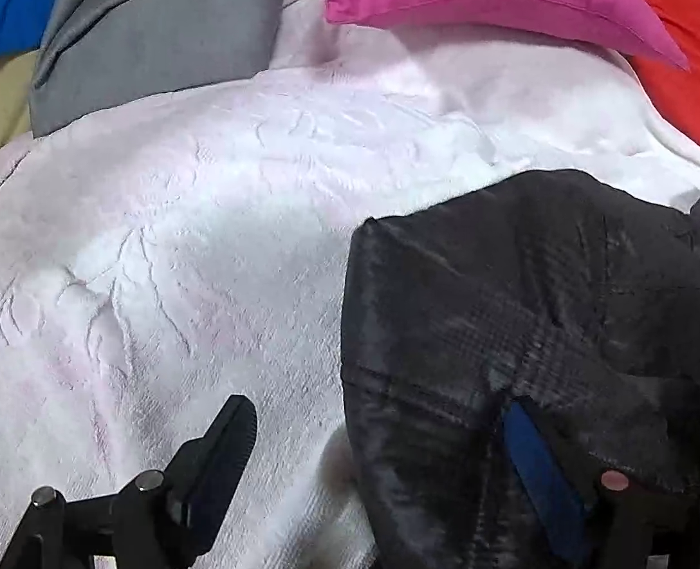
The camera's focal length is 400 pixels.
Please compare the black jacket located at (601, 318) and the grey garment located at (169, 2) and say which is nearer to the camera.
Answer: the black jacket
Distance of the pale pink blanket located at (151, 254) from the lens? No need to be exact.
Answer: 8 in
Determine whether pixel (389, 0) is positioned at a distance of less than 20 in from the camera. Return a boolean.
Answer: true
Check: pixel (564, 239) nearer than 4.7 in to camera? Return a boolean.
Answer: false
